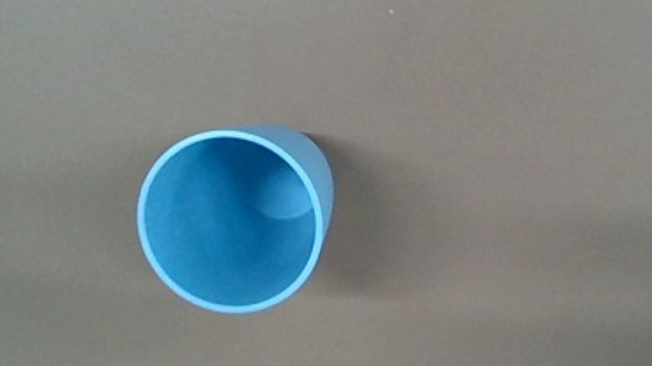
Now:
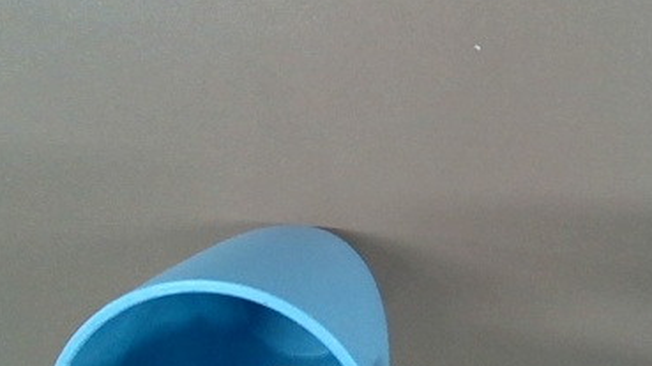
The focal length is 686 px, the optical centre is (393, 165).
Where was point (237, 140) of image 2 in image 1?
[237, 74]
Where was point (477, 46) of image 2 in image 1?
[391, 8]
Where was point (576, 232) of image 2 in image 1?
[460, 129]
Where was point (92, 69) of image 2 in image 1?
[140, 29]
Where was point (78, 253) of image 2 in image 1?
[133, 153]
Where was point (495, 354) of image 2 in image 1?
[410, 213]
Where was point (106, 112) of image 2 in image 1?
[150, 57]
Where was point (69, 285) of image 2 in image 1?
[127, 175]
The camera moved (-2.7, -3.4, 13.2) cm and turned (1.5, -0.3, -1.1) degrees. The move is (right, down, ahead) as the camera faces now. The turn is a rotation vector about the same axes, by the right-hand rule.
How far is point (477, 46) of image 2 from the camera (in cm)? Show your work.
In image 1: (391, 8)
Lens distortion: small
With the camera's turn undone = (391, 8) rotated by (-1.5, 0.3, 1.1) degrees = (397, 27)
Disparity in x = 397 − 477 = -80 px
Pixels from centre = 397 − 393 = 4 px
Depth = (focal length × move right − pixels from centre × move ahead) ÷ disparity = (686 × (-2.7) − 4 × 13.2) ÷ (-80) = (-1852.2 − 52.8) ÷ (-80) = -1905 ÷ (-80) = 23.8 cm
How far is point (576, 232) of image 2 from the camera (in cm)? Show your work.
In image 1: (460, 129)
Lens distortion: small
With the camera's turn undone = (460, 129) rotated by (-1.5, 0.3, 1.1) degrees = (464, 148)
Disparity in x = 464 − 576 = -112 px
Pixels from centre = 464 − 393 = 71 px
Depth = (focal length × move right − pixels from centre × move ahead) ÷ disparity = (686 × (-2.7) − 71 × 13.2) ÷ (-112) = (-1852.2 − 937.2) ÷ (-112) = -2789.4 ÷ (-112) = 24.9 cm
